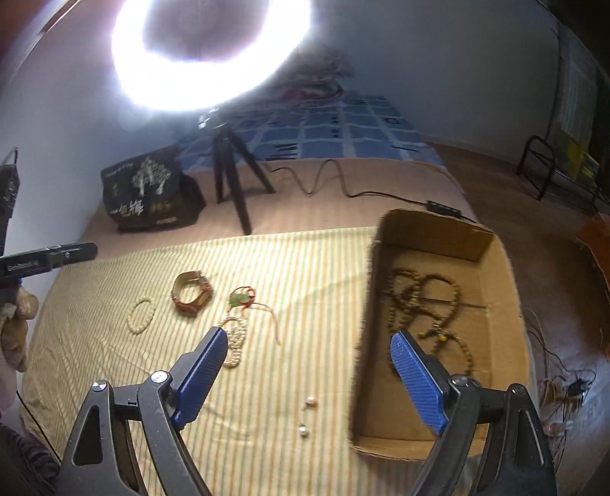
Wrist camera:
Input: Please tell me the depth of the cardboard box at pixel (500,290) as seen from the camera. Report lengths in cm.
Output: Estimated at 21 cm.
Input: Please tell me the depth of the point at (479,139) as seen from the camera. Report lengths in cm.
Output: Estimated at 123 cm.
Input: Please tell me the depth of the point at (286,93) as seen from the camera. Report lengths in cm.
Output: Estimated at 85 cm.
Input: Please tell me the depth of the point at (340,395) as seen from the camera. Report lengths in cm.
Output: Estimated at 21 cm.
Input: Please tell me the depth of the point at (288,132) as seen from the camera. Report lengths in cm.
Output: Estimated at 70 cm.
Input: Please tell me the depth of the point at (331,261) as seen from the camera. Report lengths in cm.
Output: Estimated at 31 cm.
